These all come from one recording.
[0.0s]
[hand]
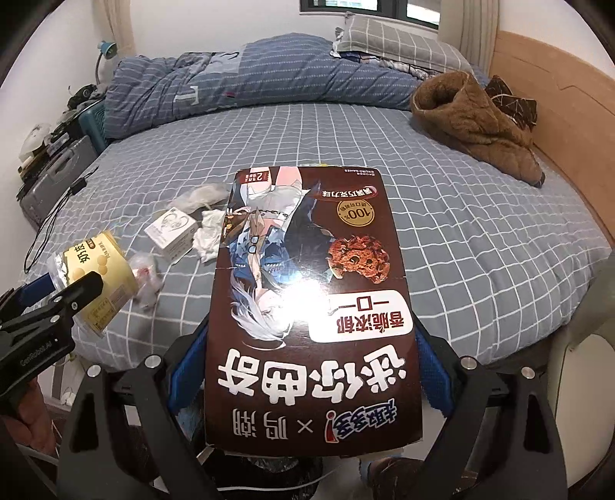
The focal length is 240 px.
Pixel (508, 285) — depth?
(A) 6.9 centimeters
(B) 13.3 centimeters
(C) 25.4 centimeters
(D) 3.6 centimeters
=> (C) 25.4 centimeters
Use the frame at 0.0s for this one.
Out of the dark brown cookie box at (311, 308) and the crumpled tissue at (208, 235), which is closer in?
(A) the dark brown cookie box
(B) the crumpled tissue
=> (A) the dark brown cookie box
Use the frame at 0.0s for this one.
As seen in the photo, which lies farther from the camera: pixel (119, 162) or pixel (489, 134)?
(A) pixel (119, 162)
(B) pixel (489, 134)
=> (A) pixel (119, 162)
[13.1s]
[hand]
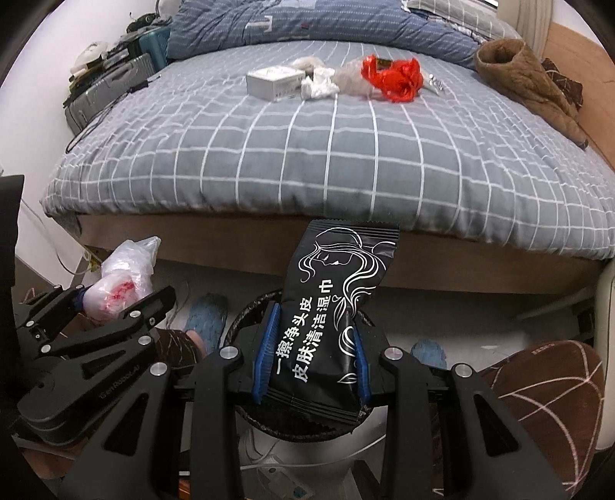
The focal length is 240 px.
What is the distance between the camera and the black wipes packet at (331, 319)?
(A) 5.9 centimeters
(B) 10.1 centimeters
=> (B) 10.1 centimeters
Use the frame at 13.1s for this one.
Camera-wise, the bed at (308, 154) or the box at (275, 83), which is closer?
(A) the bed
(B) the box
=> (A) the bed
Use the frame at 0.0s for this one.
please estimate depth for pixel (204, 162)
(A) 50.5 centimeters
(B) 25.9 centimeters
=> (A) 50.5 centimeters
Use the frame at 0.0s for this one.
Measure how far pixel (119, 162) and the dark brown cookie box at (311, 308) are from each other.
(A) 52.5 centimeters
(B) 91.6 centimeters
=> (B) 91.6 centimeters
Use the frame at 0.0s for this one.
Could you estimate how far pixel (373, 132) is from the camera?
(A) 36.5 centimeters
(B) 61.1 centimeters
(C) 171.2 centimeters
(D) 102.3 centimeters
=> (B) 61.1 centimeters
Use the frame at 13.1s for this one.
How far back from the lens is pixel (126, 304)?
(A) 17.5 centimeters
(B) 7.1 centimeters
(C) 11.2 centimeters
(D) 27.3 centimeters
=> (C) 11.2 centimeters
